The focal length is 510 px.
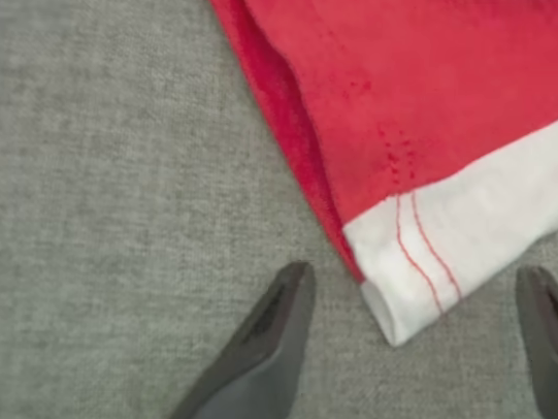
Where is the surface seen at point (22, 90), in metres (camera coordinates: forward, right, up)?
(0.111, -0.048, 0.022)

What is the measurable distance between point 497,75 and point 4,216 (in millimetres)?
107

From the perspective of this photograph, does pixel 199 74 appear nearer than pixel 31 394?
No

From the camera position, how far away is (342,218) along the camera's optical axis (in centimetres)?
10.2

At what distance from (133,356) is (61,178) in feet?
0.119

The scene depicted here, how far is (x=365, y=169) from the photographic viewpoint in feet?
0.344

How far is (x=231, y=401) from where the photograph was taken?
7.3cm

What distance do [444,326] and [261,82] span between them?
0.213 feet

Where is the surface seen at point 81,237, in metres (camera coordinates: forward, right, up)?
(0.101, -0.035, -0.005)

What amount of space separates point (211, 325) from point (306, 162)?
38 mm

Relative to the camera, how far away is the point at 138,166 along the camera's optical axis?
0.106 m

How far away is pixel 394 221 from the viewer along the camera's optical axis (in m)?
0.101

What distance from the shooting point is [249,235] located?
0.336 ft

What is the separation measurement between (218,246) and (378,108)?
45 millimetres

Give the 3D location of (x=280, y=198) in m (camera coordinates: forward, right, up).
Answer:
(0.105, 0.000, 0.002)

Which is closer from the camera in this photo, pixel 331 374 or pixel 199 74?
pixel 331 374

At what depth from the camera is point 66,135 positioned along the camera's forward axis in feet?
0.355

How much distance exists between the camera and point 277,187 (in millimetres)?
106

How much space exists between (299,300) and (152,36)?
0.216 feet

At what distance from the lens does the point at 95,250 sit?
10.0cm
